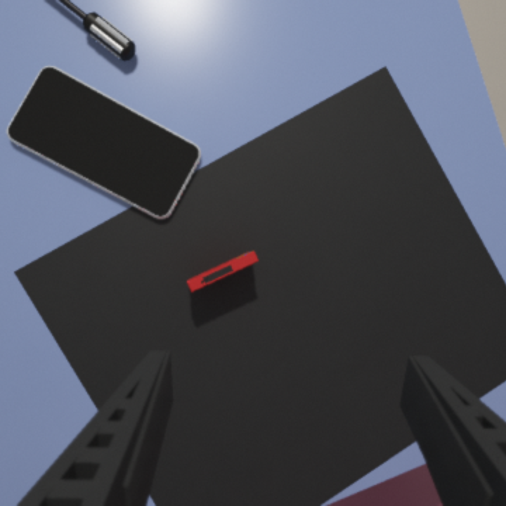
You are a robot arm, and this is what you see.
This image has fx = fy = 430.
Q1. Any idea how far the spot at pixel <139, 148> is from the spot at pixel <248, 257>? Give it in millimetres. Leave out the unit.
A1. 138

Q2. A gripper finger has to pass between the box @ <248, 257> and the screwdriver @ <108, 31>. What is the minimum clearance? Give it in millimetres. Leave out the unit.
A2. 198

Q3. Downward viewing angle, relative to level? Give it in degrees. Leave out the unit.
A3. 83

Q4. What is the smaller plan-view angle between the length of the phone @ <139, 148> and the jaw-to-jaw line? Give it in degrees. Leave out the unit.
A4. 27

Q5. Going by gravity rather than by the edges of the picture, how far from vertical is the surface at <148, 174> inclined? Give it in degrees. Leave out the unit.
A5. 90

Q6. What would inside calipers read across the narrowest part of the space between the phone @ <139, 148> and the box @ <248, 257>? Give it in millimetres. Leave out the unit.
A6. 58

